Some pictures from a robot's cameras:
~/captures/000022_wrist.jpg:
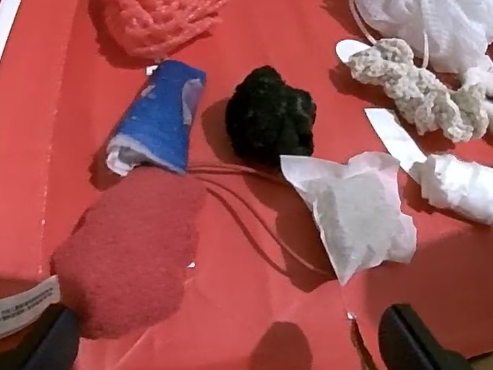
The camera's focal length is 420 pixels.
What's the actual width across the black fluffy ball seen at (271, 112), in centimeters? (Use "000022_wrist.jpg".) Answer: about 4.2 cm
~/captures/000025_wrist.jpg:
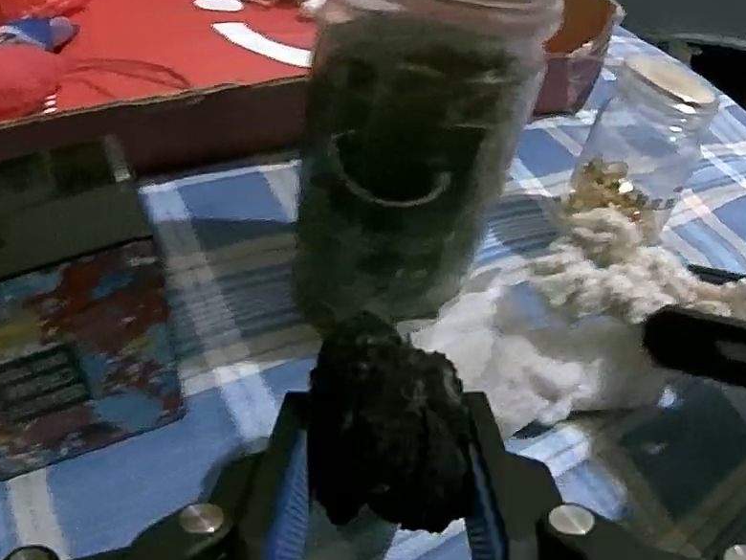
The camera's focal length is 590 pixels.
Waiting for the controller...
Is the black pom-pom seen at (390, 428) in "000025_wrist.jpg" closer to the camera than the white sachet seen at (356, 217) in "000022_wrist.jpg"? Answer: yes
